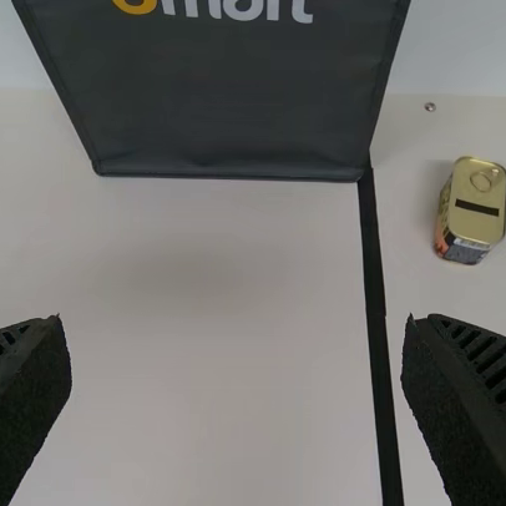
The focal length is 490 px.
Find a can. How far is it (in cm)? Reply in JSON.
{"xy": [474, 198], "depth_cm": 47.5}
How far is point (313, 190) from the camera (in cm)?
53.2
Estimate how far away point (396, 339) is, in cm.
46.3
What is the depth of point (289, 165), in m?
0.521
